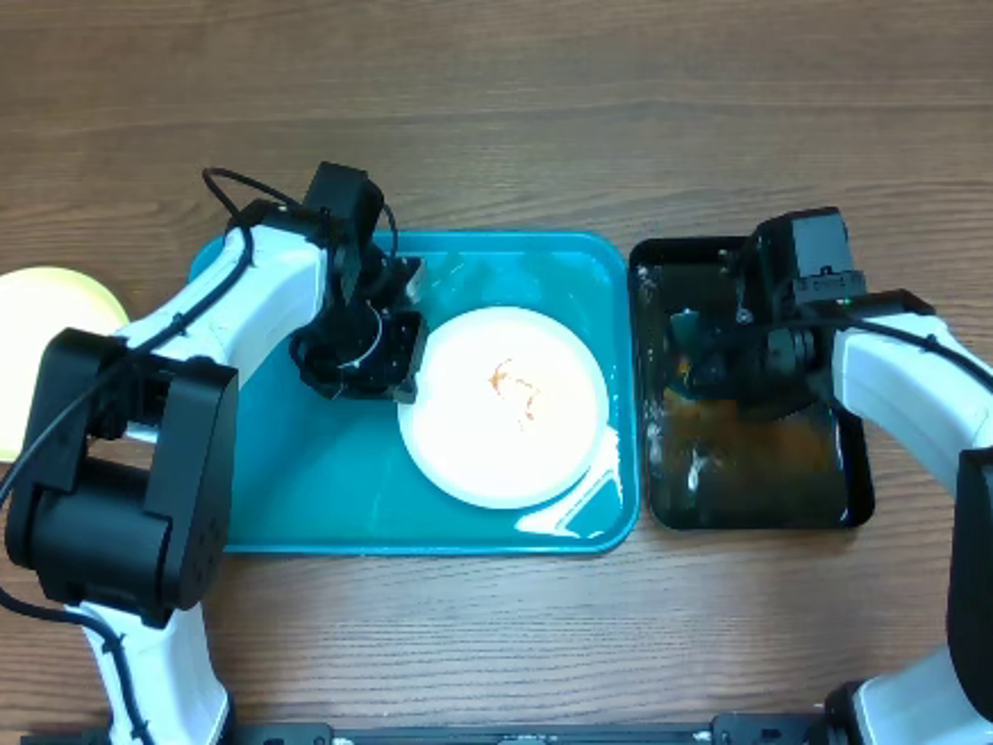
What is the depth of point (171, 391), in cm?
49.1
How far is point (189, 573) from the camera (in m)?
0.503
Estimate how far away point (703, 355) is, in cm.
82.6
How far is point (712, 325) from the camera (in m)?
0.831
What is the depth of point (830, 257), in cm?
72.3
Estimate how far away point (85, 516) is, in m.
0.498
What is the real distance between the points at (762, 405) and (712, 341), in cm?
7.5
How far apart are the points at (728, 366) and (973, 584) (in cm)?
36.8
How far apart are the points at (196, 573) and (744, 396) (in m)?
0.485
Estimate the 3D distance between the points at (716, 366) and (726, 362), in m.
0.009
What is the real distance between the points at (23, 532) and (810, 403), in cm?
60.6
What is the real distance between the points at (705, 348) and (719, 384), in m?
0.031
